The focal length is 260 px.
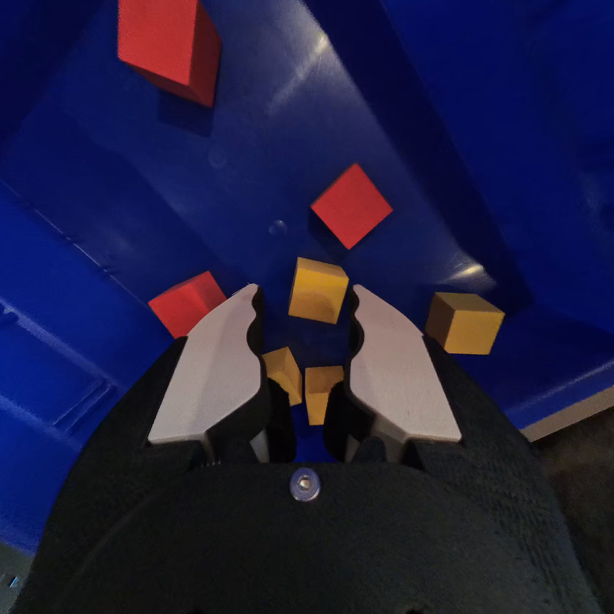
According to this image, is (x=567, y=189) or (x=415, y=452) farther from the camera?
(x=567, y=189)

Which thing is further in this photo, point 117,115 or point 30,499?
point 117,115

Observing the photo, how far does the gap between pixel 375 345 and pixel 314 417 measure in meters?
0.090

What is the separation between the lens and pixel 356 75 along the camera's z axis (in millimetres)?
114

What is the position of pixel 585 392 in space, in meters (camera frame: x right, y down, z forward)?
(0.129, 0.040, 0.119)

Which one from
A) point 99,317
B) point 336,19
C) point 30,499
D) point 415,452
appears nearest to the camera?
point 415,452

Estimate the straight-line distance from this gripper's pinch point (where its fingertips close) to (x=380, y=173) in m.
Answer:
0.070

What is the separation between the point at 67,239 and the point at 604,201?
23.5 cm

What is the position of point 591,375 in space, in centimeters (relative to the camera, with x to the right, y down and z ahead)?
(12.9, 3.1, 11.6)

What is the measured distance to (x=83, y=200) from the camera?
0.134 metres

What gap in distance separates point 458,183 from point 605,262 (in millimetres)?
67

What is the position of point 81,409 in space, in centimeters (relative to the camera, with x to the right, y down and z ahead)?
(-9.1, 4.1, 10.3)

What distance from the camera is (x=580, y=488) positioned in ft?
0.772

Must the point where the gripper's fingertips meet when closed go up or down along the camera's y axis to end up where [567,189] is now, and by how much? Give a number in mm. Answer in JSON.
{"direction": "up", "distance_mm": 33}

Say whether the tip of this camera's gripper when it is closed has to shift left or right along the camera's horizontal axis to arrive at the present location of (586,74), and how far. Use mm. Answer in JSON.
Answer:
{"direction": "right", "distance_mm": 75}

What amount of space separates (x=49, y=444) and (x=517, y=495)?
0.457 ft

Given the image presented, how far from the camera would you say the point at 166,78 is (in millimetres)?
95

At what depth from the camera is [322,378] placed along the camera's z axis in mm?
162

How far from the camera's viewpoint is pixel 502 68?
0.275 feet

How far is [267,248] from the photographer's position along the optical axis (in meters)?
0.143

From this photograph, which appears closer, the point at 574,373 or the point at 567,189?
the point at 567,189

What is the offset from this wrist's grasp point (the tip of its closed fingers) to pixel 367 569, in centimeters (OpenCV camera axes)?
(1.0, 5.0, -10.4)

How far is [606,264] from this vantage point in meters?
0.100

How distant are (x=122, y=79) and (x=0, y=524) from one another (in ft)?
0.557

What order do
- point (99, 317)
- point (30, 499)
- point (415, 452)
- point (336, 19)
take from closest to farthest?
point (415, 452) < point (30, 499) < point (336, 19) < point (99, 317)

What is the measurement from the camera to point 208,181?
0.131 metres

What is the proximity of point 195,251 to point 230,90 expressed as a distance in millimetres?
78
